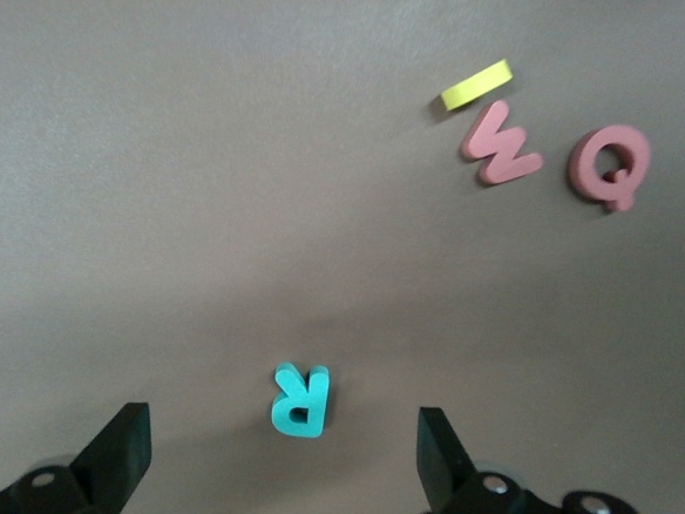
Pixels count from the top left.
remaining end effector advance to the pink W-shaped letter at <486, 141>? 41 millimetres
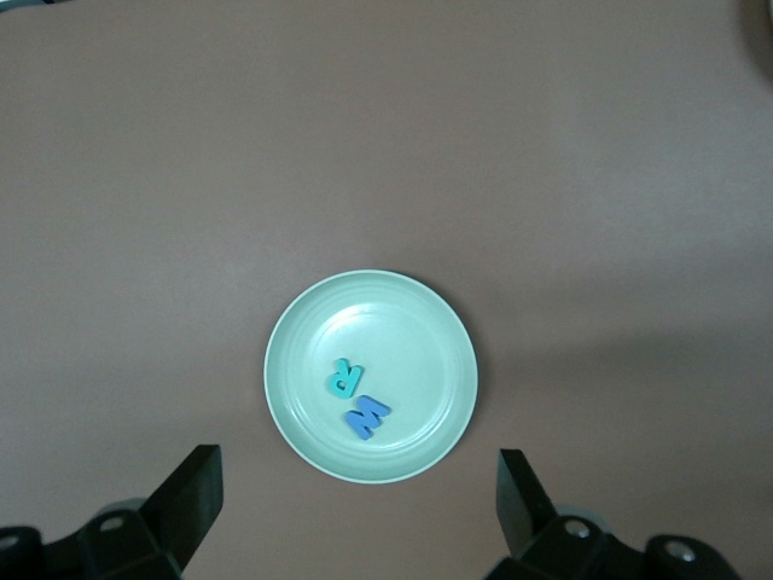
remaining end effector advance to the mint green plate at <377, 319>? 288 millimetres
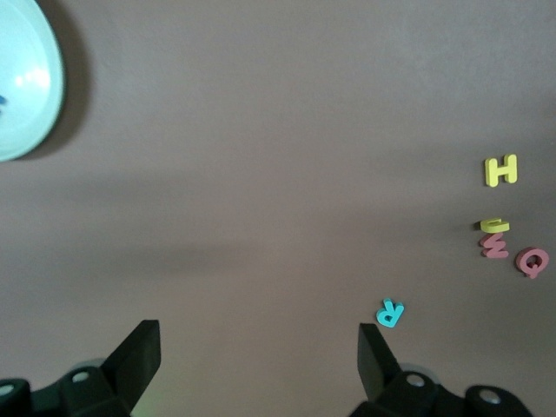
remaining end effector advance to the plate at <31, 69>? 198 millimetres
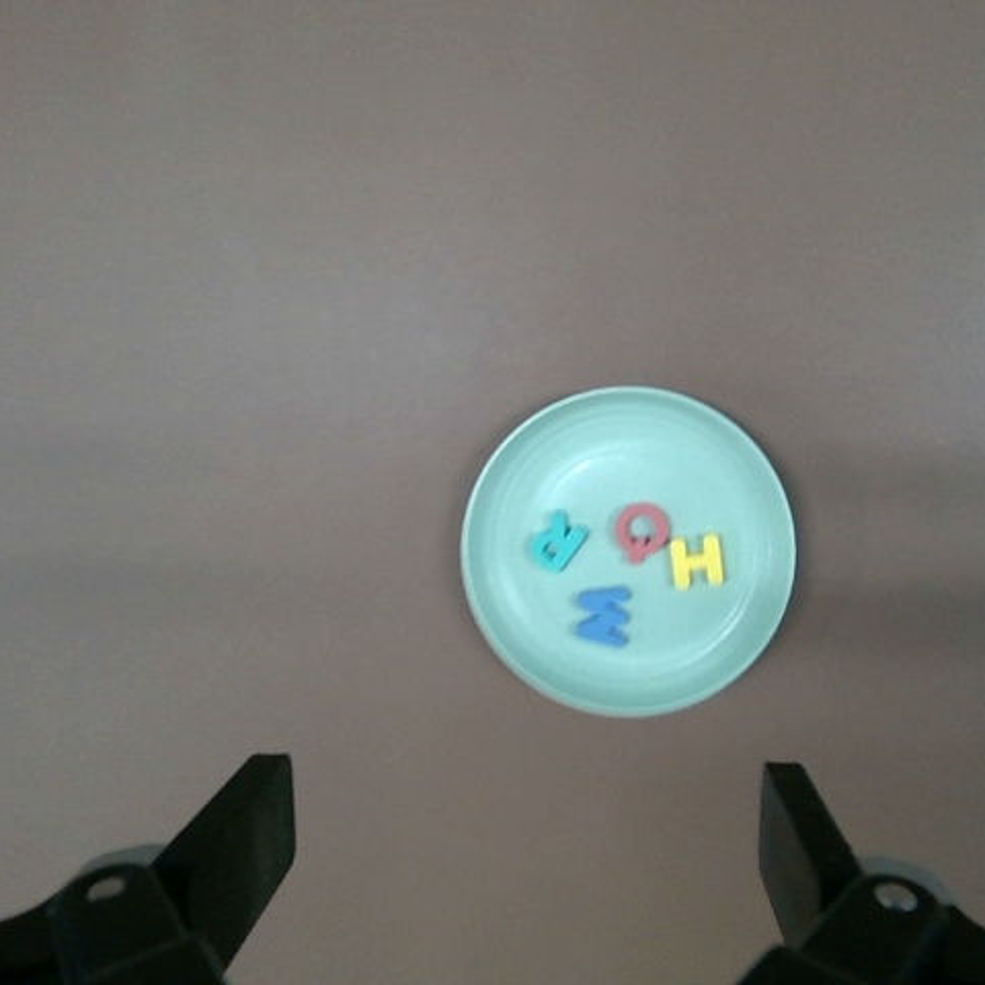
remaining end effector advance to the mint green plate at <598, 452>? 332 millimetres
